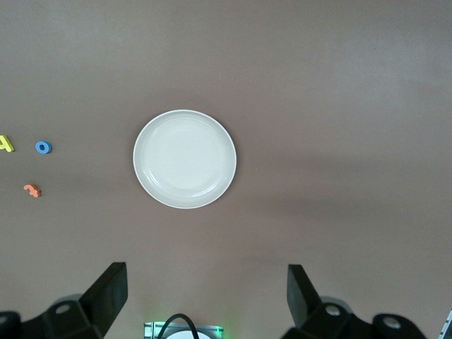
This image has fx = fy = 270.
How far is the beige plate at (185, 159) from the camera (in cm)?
52.7
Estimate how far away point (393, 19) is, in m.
0.49
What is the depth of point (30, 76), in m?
0.50
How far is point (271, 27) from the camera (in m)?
0.49
